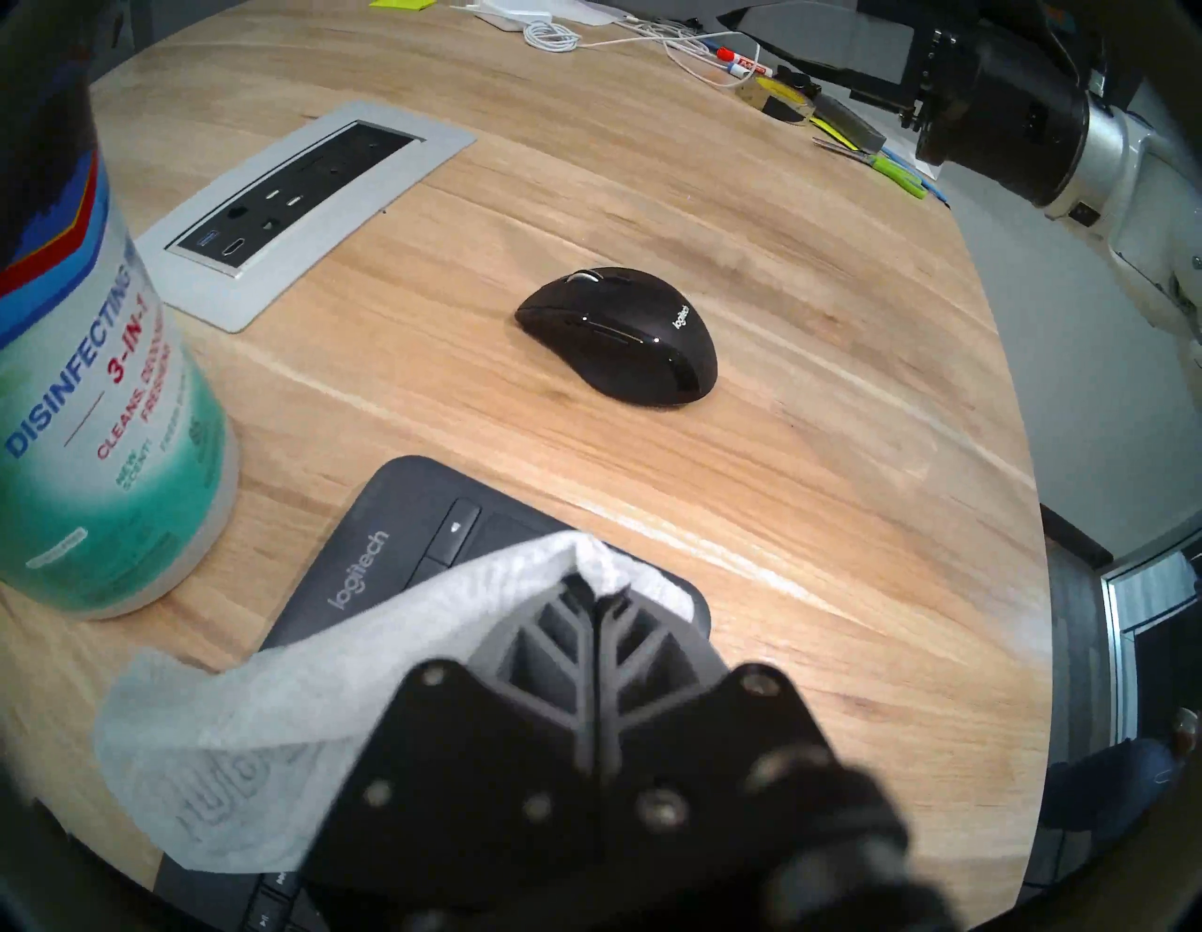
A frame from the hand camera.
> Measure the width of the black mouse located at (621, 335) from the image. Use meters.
around 0.064 m
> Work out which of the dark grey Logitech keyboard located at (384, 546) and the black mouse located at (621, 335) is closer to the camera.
the dark grey Logitech keyboard
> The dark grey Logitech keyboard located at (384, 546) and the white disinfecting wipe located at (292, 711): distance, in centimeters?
around 5.6 cm
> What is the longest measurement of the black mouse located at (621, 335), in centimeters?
around 9.5 cm
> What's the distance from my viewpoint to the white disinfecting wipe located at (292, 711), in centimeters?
around 11.3 cm
